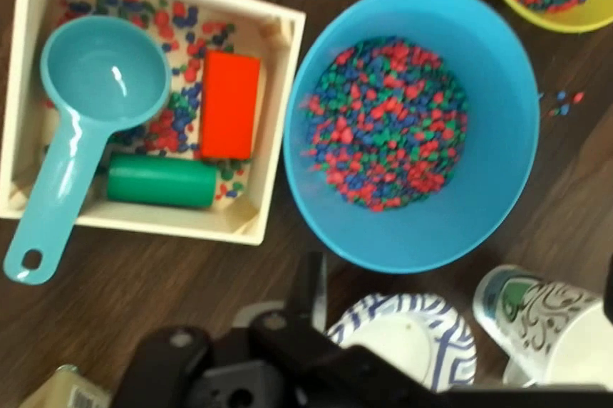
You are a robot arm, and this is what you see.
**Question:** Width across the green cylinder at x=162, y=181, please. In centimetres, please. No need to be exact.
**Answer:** 3 cm, roughly.

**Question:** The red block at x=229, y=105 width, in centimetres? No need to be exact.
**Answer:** Somewhere near 3 cm.

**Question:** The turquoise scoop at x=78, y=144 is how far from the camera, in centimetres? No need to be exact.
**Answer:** 27 cm or so.

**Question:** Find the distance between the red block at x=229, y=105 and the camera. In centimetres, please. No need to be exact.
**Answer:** 31 cm or so.

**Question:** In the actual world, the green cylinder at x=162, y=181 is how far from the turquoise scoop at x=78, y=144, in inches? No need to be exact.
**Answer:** 2 in

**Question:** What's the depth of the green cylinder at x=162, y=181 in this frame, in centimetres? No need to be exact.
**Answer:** The green cylinder at x=162, y=181 sits about 31 cm away.

